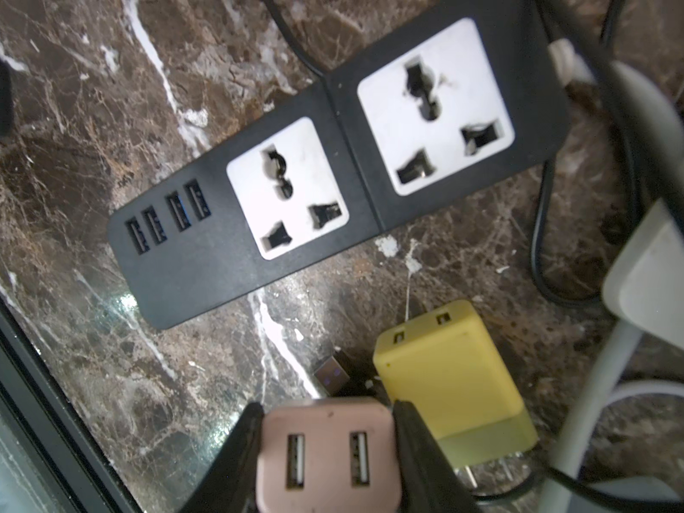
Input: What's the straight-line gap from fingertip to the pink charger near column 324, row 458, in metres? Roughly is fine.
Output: 0.02 meters
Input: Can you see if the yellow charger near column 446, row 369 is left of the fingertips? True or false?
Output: False
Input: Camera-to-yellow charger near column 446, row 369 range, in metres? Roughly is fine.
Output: 0.10 meters
